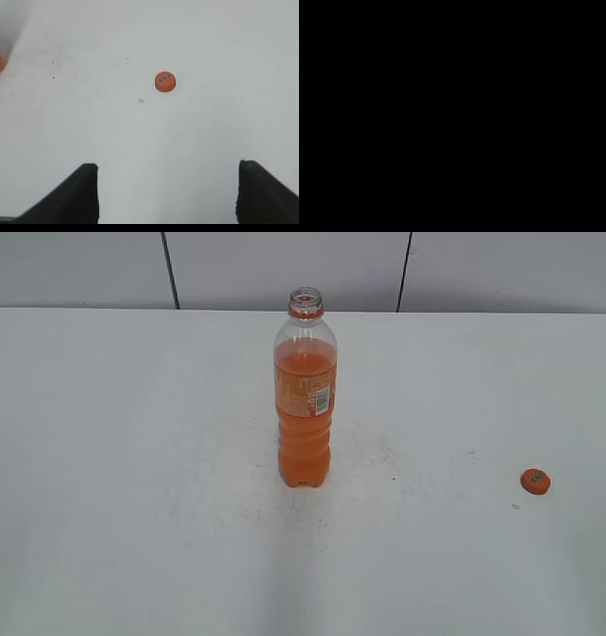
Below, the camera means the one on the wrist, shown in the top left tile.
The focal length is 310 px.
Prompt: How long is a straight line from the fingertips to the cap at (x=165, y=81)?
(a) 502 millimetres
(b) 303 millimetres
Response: (b) 303 millimetres

